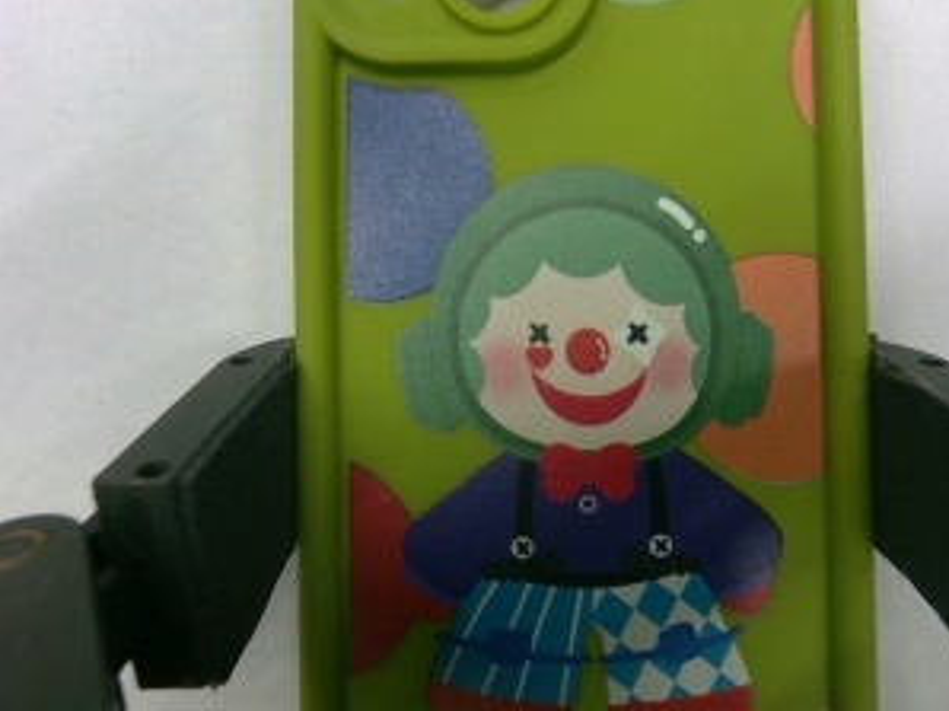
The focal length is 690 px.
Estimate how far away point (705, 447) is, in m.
0.08
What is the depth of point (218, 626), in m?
0.06
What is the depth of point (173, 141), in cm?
10.7
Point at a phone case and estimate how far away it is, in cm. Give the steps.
Position in the image: (581, 259)
Endpoints: (297, 328), (864, 328)
Size in the image = 864 - 297 = 567 px
Real size ≈ 6.8 cm
Depth = focal length · real size / size in the image = 690 · 6.8 / 567 = 8.3 cm
